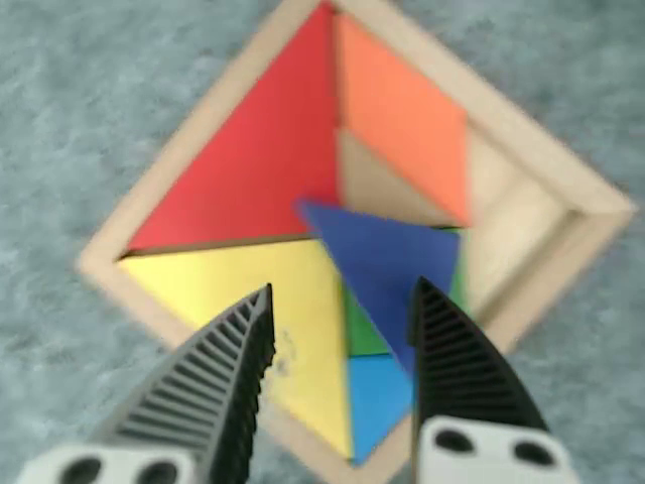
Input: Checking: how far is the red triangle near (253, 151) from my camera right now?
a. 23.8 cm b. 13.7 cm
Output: b
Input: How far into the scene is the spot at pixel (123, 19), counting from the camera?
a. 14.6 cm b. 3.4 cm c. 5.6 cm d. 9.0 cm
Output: a
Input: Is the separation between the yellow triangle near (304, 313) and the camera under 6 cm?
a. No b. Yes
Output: a
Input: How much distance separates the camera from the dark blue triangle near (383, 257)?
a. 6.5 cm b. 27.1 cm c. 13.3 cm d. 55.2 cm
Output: c
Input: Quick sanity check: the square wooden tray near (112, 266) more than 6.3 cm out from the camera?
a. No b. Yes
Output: b
